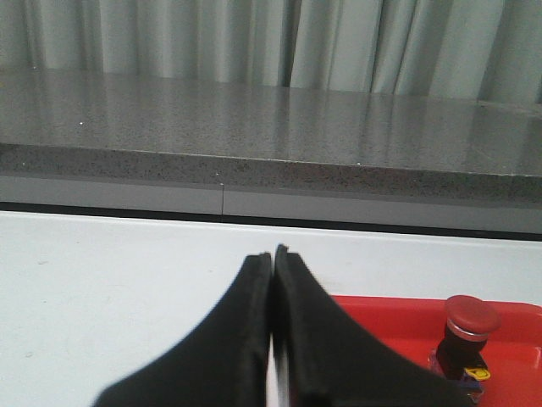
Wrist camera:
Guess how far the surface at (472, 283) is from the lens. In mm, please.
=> Around 482 mm.
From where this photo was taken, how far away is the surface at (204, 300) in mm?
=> Around 422 mm.
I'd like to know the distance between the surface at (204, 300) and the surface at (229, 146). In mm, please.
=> Around 232 mm.
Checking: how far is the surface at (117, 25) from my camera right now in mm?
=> Around 995 mm.
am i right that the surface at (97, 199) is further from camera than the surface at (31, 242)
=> Yes.
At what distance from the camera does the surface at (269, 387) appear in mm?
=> Around 270 mm.
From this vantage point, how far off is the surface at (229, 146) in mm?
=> Around 579 mm.
